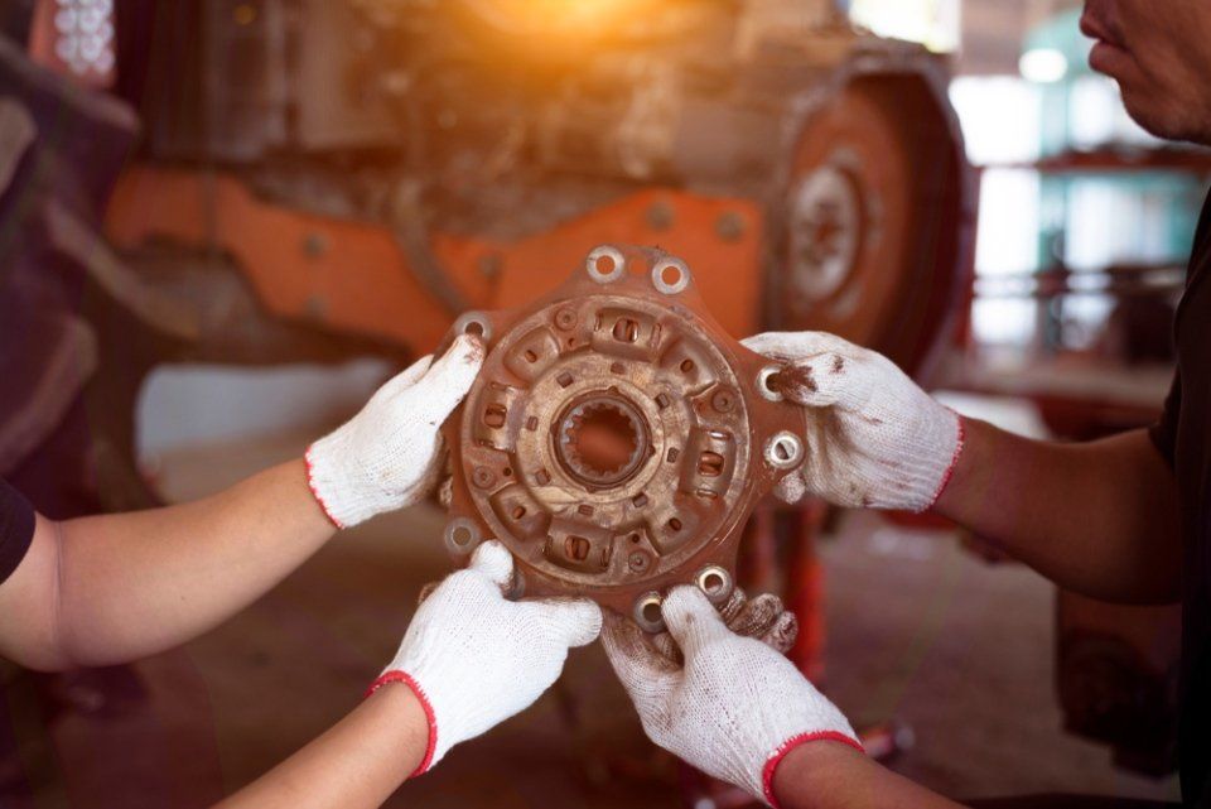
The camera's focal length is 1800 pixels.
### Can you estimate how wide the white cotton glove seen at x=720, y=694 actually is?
Approx. 3.4 inches

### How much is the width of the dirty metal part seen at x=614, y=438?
Approx. 9.0 inches

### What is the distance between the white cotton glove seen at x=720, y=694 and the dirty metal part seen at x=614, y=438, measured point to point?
Approx. 8.7 inches

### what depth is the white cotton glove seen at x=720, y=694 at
Approx. 43.6 inches

